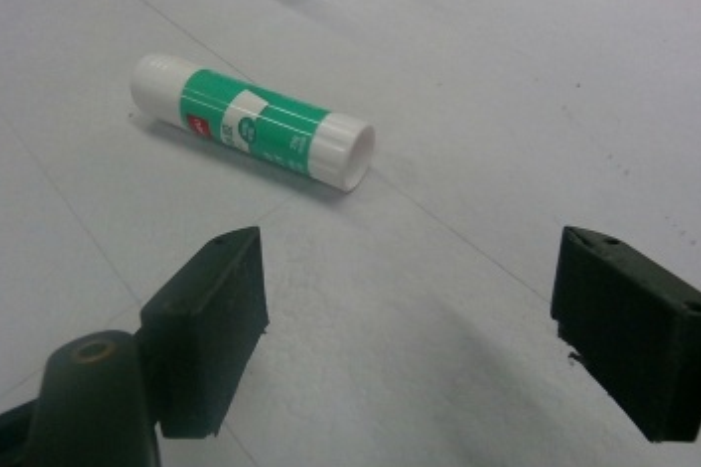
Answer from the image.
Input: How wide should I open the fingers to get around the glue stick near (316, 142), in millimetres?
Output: 24 mm
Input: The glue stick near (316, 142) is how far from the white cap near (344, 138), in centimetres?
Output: 1 cm
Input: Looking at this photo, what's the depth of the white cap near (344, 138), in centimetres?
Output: 15 cm
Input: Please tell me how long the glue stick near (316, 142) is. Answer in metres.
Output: 0.10 m
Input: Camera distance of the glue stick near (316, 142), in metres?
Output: 0.15 m
